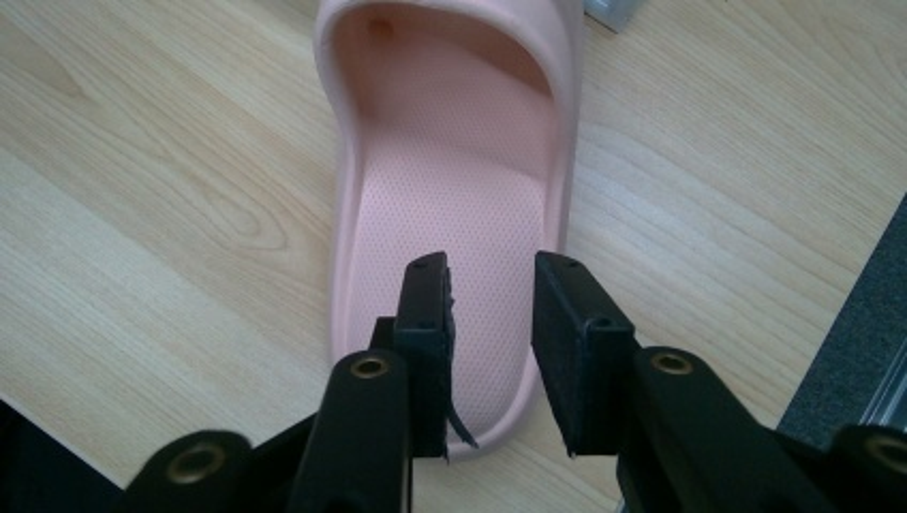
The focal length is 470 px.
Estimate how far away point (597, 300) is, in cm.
8.2
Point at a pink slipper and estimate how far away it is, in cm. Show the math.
Position in the image: (448, 71)
Endpoints: (336, 224), (563, 224)
Apparent span = 563 - 336 = 227 px
Physical span ≈ 8.4 cm
Distance from the camera = focal length · physical span / apparent span = 470 · 8.4 / 227 = 17.4 cm
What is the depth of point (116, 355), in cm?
19.6
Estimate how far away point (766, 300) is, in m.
0.204
